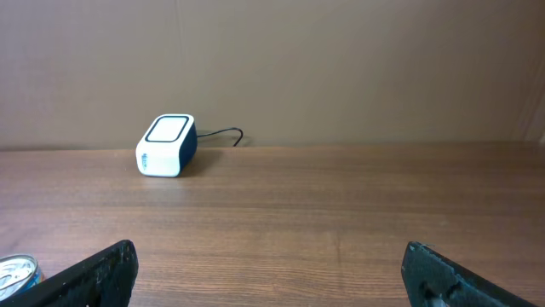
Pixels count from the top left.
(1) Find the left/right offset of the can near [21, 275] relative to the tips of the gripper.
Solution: 0.262 m left
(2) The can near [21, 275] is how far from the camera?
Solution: 0.288 m
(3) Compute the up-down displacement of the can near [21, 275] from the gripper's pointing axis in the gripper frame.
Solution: 0.166 m down
